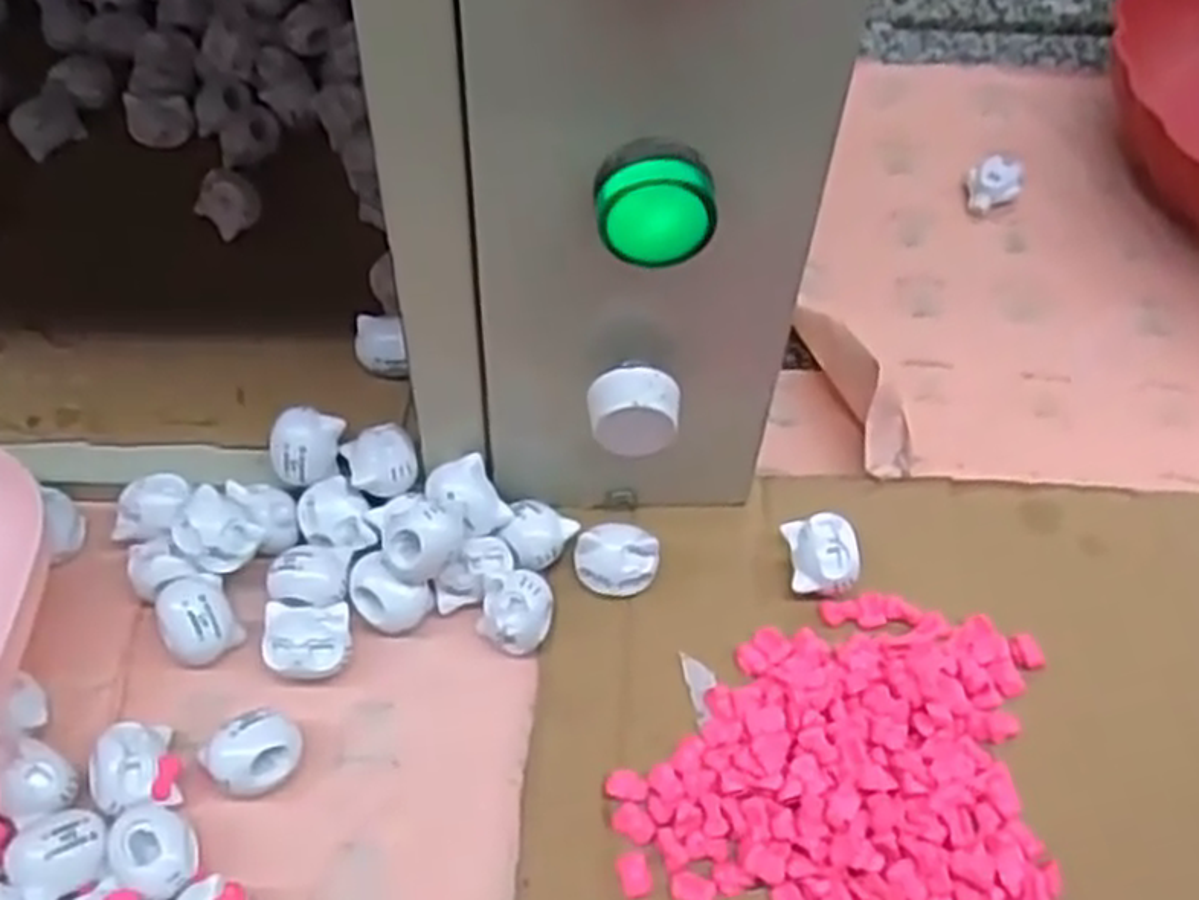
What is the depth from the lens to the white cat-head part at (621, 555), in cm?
35.7
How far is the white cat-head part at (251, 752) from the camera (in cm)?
32.3
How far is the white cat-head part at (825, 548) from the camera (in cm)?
36.2
